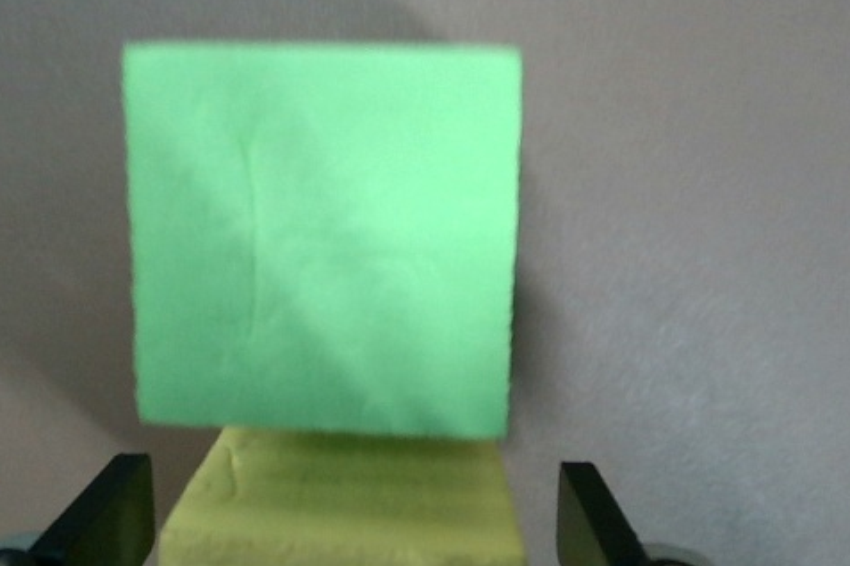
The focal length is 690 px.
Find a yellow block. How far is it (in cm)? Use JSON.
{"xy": [341, 557], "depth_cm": 10.7}
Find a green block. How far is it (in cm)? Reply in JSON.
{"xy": [323, 239], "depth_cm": 10.3}
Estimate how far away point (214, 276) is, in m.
0.10
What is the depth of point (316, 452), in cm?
13.1
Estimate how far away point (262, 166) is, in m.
0.10
